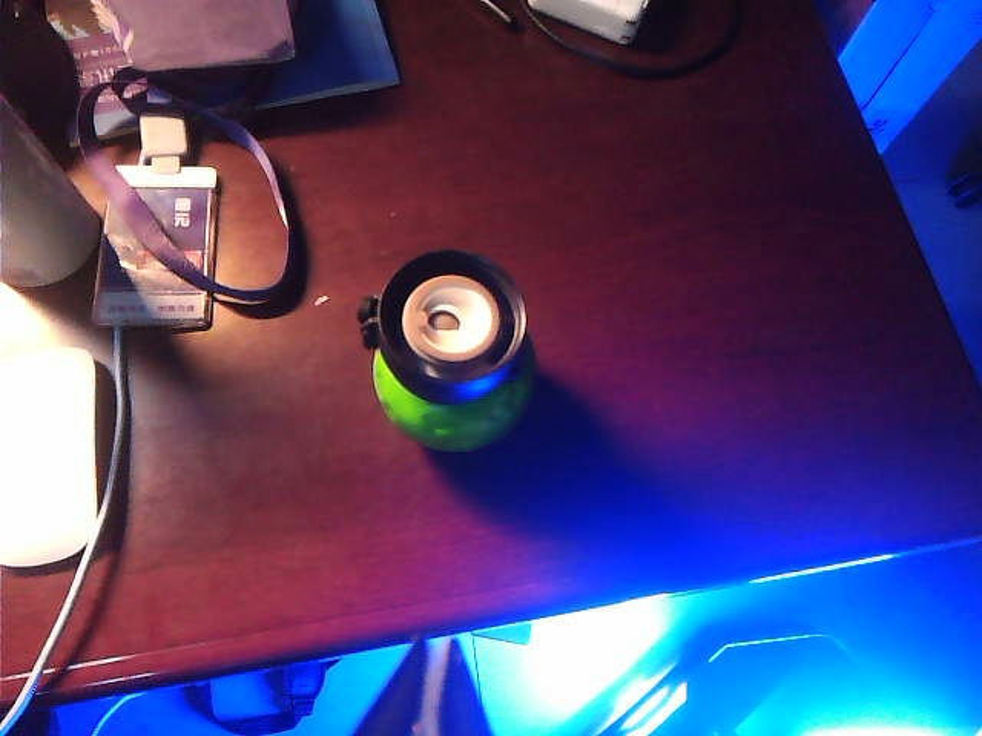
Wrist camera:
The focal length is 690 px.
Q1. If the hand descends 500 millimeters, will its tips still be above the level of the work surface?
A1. No

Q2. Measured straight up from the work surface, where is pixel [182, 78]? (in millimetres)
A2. 18 millimeters

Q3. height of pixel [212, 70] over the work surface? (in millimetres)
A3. 20 millimeters

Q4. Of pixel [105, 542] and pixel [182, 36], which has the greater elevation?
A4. Pixel [182, 36]

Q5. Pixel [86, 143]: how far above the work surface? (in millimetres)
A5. 19 millimeters

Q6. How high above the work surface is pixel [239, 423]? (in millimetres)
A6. 0 millimeters

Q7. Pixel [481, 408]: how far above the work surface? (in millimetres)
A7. 66 millimeters

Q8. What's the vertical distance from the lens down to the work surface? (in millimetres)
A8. 371 millimeters

